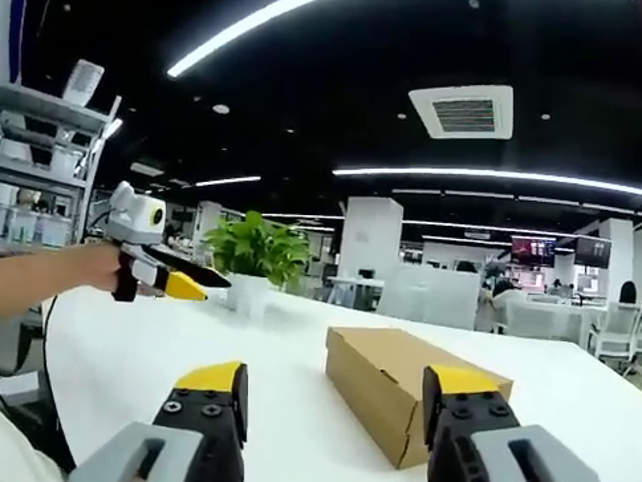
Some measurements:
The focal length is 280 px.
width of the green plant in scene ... 177 millimetres
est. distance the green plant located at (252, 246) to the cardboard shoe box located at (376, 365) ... 614 millimetres
